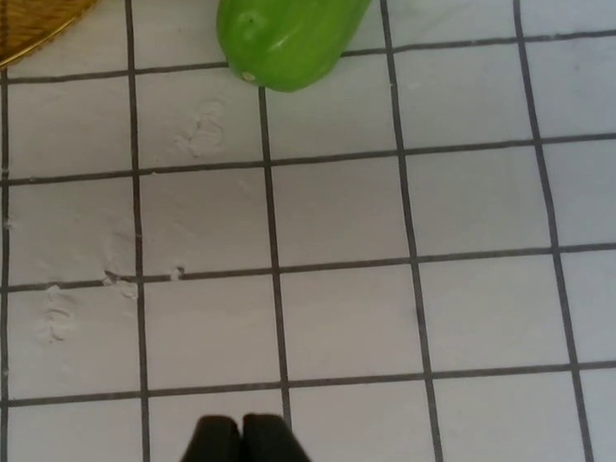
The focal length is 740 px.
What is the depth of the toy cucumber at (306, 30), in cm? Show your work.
True size ~ 4.8 cm
Opposite edges: (217, 30), (355, 30)
Size in pixels = 355 - 217 = 138 px
Distance from the camera = focal length * true size / size in pixels = 740 * 4.8 / 138 = 25.7 cm
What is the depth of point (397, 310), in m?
0.26
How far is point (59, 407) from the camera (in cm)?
25.8
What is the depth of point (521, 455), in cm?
24.8
